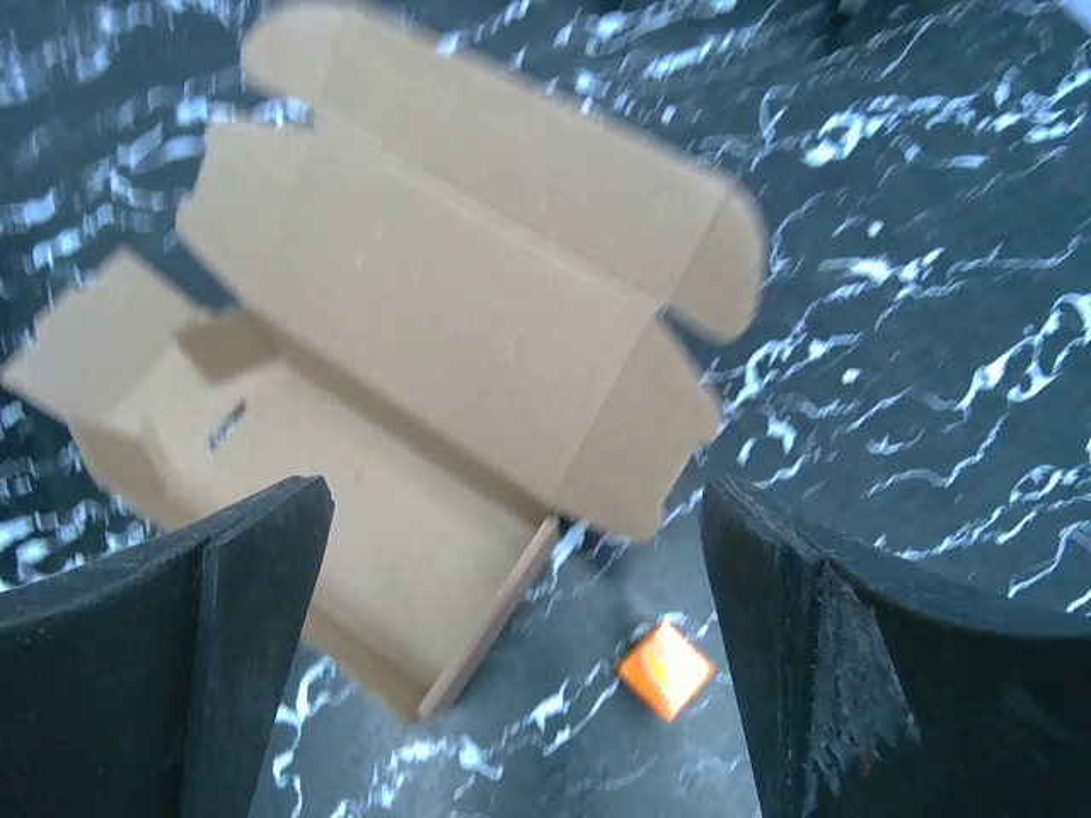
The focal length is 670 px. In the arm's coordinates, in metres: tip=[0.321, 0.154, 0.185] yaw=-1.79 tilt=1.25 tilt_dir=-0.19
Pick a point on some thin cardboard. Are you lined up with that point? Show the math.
Thin cardboard: pixel (456, 256)
Spot straight below the gripper: (544, 586)
Error right in the image ≈ -0.032 m
Error up in the image ≈ 0.119 m
Image right, in the arm's axes = (cos(yaw), sin(yaw)) = (cos(-1.79), sin(-1.79)) = (-0.217, -0.976)
Image up, in the arm's axes = (-sin(yaw), cos(yaw)) = (0.976, -0.217)
Move = error right × image right + error up × image up = -0.032 × (-0.217, -0.976) + 0.119 × (0.976, -0.217) = (0.123, 0.005) m
Goal = tip + move = (0.321, 0.154) + (0.123, 0.005) = (0.444, 0.159) m
Length of the move = √(0.123² + 0.005²) = 0.123 m
Lined up (within 0.02 m)? 0.123 ≥ 0.02, so no
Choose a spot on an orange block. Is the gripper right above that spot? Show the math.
Orange block: pixel (665, 668)
Spot straight below the gripper: (544, 586)
Error right in the image ≈ 0.050 m
Error up in the image ≈ -0.037 m
Image right, in the arm's axes = (cos(yaw), sin(yaw)) = (cos(-1.79), sin(-1.79)) = (-0.217, -0.976)
Image up, in the arm's axes = (-sin(yaw), cos(yaw)) = (0.976, -0.217)
Move = error right × image right + error up × image up = 0.050 × (-0.217, -0.976) + (-0.037) × (0.976, -0.217) = (-0.047, -0.041) m
Goal = tip + move = (0.321, 0.154) + (-0.047, -0.041) = (0.274, 0.113) m
Length of the move = √((-0.047)² + (-0.041)²) = 0.062 m
Lined up (within 0.02 m)? 0.062 ≥ 0.02, so no
